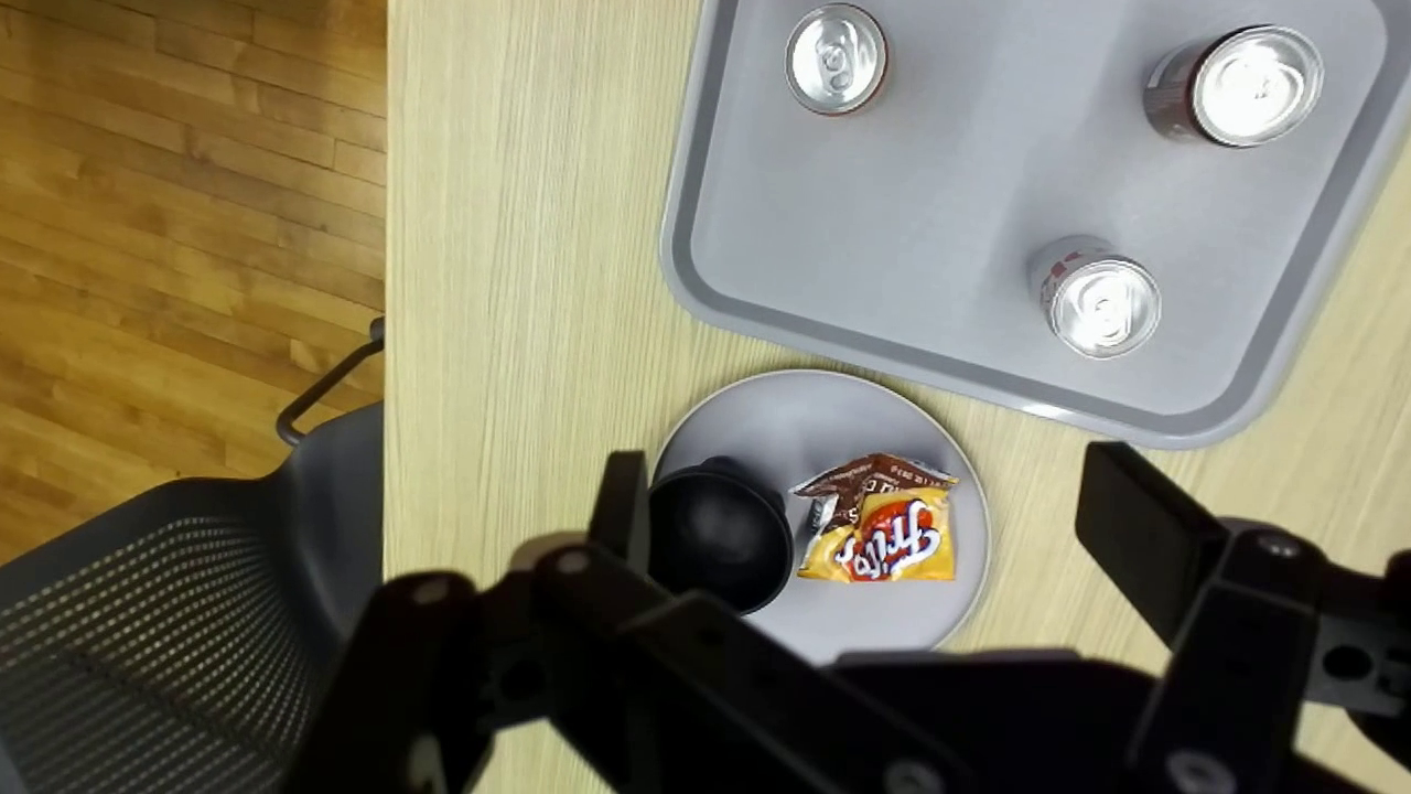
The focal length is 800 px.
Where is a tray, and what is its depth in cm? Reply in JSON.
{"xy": [882, 222], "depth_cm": 54.9}
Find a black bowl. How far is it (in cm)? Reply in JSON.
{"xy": [722, 540], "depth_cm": 64.0}
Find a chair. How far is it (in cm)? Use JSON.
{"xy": [167, 586], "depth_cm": 94.0}
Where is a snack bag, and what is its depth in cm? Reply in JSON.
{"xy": [882, 540], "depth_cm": 59.4}
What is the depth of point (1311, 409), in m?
0.520
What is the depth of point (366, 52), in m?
1.367
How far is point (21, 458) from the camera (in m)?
1.878
